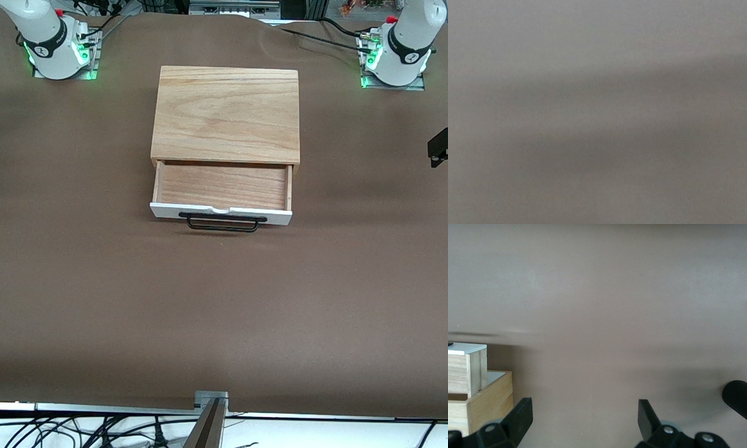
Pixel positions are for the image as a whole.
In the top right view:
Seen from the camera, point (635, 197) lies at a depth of sixty-one centimetres.
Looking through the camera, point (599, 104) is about fifty-seven centimetres away.
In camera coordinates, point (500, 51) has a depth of fifty-four centimetres.
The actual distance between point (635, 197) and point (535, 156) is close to fourteen centimetres.
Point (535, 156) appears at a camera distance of fifty-eight centimetres.
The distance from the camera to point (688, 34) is fifty-four centimetres.
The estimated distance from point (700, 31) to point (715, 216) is twenty-five centimetres.
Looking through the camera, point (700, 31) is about fifty-four centimetres away.
